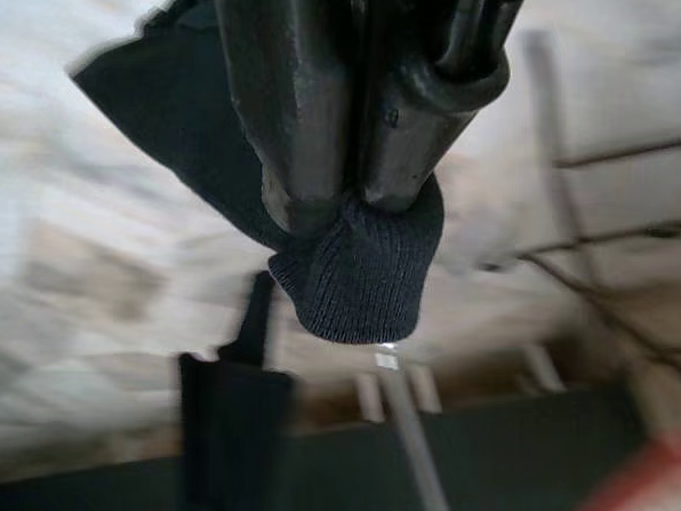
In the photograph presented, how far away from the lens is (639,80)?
0.873m

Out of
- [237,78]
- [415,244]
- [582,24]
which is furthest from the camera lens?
[582,24]

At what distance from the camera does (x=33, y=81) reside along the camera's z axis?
77.1 centimetres

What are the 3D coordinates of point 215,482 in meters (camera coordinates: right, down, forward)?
(-0.227, 0.413, 0.813)

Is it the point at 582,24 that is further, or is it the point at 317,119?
the point at 582,24

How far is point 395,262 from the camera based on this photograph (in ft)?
0.308

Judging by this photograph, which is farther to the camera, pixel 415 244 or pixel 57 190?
pixel 57 190

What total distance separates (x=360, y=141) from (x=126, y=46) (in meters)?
0.161

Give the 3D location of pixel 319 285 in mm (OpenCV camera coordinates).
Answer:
(-5, 7, 102)

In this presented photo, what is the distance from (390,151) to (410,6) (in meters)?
0.018

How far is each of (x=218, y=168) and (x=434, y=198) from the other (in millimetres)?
69

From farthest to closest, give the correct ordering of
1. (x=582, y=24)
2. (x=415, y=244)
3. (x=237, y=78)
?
(x=582, y=24)
(x=415, y=244)
(x=237, y=78)

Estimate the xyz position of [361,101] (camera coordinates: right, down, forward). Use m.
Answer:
(0.003, -0.021, 0.063)

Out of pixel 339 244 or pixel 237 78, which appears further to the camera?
pixel 339 244

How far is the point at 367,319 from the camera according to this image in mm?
103

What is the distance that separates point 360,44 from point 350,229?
3.7 cm

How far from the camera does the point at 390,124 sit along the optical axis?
0.062m

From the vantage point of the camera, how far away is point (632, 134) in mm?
956

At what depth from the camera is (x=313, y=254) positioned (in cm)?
10.2

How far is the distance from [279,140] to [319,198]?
15 millimetres

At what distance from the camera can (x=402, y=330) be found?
10.7cm

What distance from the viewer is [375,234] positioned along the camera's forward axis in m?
0.088

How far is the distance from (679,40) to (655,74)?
60 millimetres
